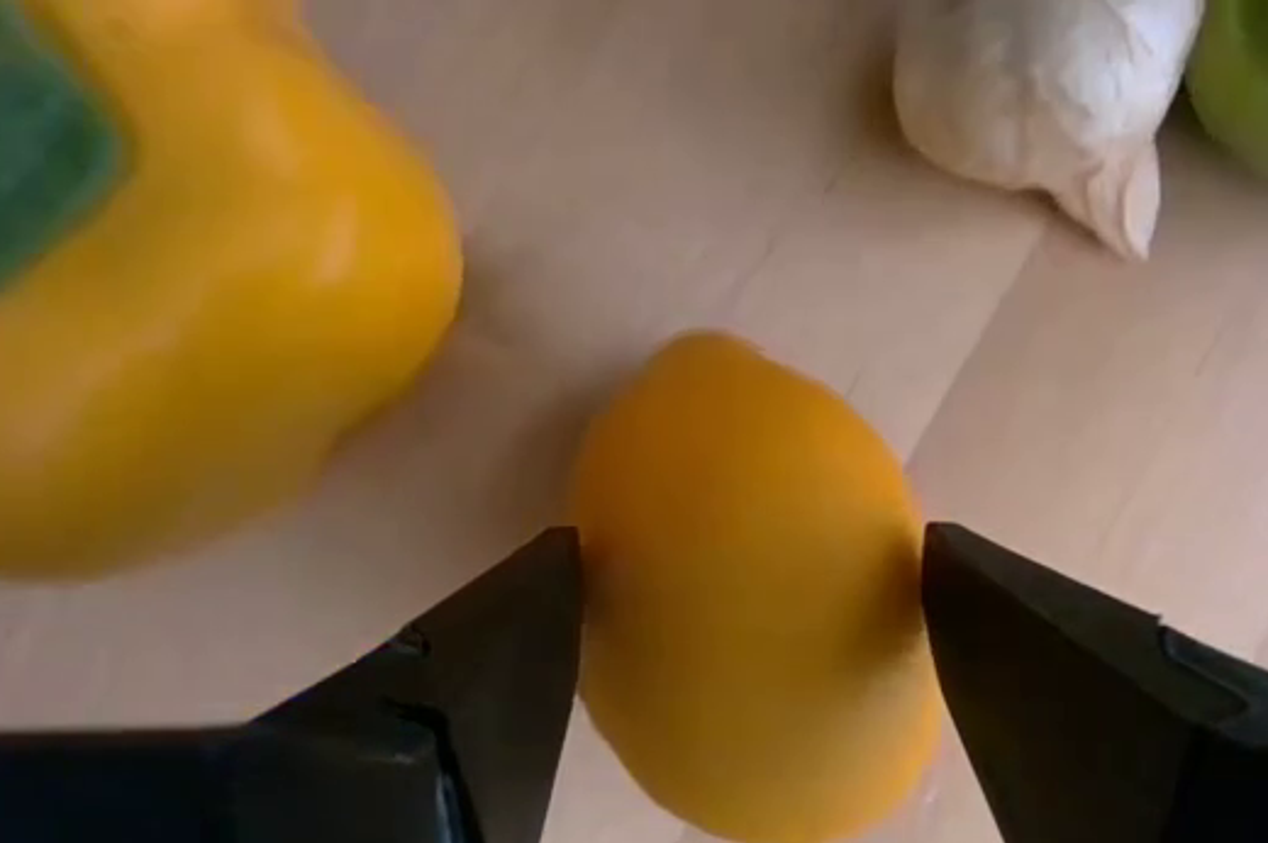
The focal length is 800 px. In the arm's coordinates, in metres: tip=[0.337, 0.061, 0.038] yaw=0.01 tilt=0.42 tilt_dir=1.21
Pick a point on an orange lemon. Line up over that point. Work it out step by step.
Orange lemon: pixel (754, 585)
Going straight down, the gripper lands at: (746, 575)
Offset right in the image ~ -0.002 m
Offset up in the image ~ 0.001 m
Image right, in the arm's axes = (cos(yaw), sin(yaw)) = (cos(0.01), sin(0.01)) = (1.000, 0.010)
Image up, in the arm's axes = (-sin(yaw), cos(yaw)) = (-0.010, 1.000)
Move = offset right * image right + offset up * image up = -0.002 * (1.000, 0.010) + 0.001 * (-0.010, 1.000) = (-0.002, 0.001) m
Target = tip + move = (0.337, 0.061) + (-0.002, 0.001) = (0.335, 0.062) m
Distance to move = sqrt((-0.002)**2 + 0.001**2) = 0.002 m
Lined up before moving (within 0.02 m)? 0.002 < 0.02, so yes
